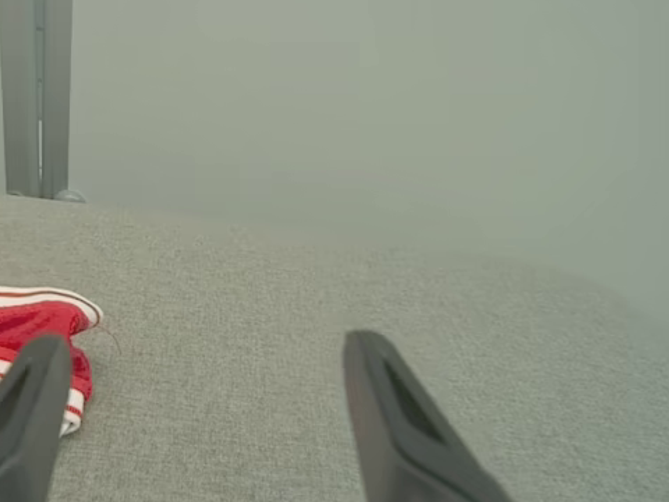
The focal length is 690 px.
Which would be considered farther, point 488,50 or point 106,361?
point 488,50

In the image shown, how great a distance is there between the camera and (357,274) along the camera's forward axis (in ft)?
1.441

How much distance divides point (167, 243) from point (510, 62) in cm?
47.6

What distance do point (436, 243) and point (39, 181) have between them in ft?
1.530

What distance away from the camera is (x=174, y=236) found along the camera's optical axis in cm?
43.7

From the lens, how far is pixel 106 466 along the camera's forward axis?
240 millimetres

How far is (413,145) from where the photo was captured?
0.791m

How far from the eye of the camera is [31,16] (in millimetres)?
665

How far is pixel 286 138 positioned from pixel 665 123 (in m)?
0.398

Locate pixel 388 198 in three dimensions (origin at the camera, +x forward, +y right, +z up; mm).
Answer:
(814, 56, 58)

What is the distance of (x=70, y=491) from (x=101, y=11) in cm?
58.0

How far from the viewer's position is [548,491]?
11.81 inches

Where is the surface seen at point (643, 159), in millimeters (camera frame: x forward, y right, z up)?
(833, 325, 96)

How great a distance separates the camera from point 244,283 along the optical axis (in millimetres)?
392

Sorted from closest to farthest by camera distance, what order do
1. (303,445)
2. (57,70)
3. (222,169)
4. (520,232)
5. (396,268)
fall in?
1. (303,445)
2. (396,268)
3. (57,70)
4. (222,169)
5. (520,232)

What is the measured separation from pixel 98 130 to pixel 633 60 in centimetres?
55.9

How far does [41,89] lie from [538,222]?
57.7cm

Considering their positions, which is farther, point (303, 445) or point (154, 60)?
point (154, 60)

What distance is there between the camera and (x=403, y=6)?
28.53 inches

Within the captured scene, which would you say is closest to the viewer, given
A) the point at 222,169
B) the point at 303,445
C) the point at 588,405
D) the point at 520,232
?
the point at 303,445

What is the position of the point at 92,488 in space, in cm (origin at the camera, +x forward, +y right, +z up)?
(23.1, -8.6, -8.6)

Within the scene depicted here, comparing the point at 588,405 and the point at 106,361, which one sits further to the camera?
the point at 588,405

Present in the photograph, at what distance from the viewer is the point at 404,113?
77.4 centimetres
